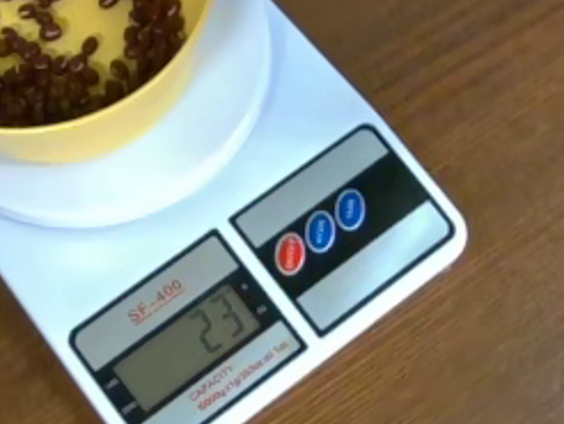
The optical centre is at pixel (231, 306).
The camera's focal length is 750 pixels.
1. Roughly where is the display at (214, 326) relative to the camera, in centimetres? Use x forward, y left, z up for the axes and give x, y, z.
[27.1, 0.5, -0.7]
